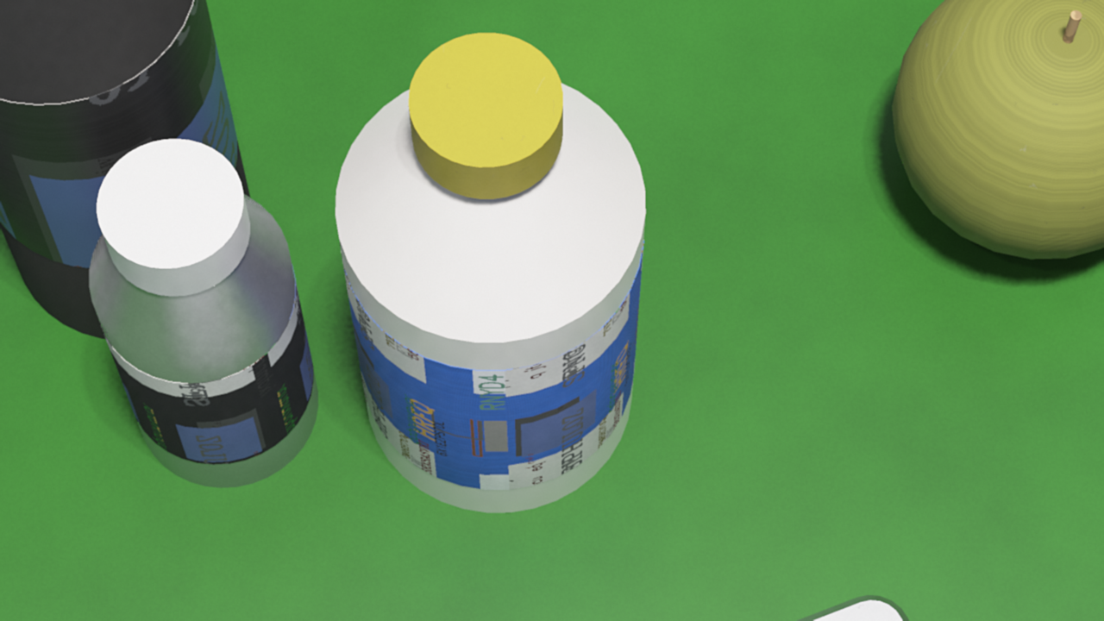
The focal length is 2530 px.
Seen from the camera, the bottle at pixel (493, 276) lies at a depth of 0.506 m.
By my estimate, the spot at (1084, 81) is 0.576 m from the camera.
The straight-line distance between the bottle at pixel (493, 276) and the spot at (412, 324) is 0.021 m.
Relative to the camera, the spot at (412, 324) sits at a depth of 0.515 m.
The spot at (75, 373) lies at roughly 0.616 m from the camera.
